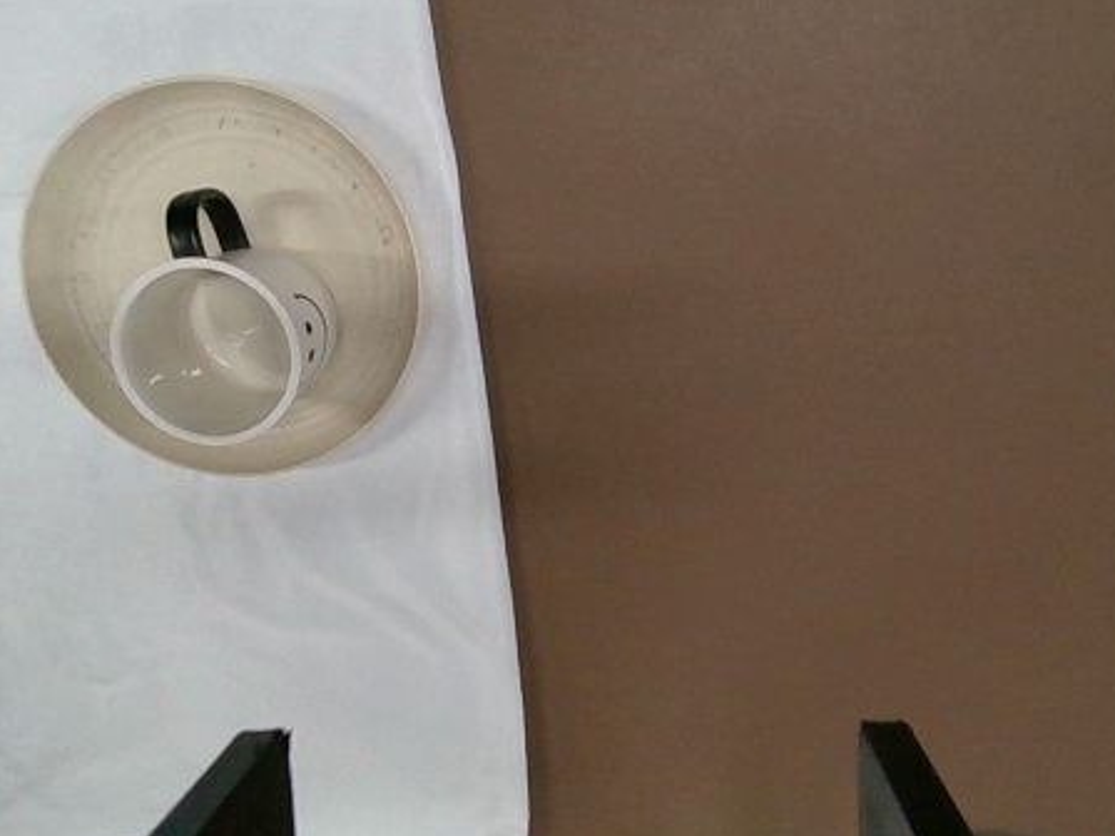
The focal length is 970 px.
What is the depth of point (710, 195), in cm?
55.6
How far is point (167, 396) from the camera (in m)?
0.519
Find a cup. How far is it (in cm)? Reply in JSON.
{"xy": [222, 337], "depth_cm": 56.4}
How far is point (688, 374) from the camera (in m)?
0.583
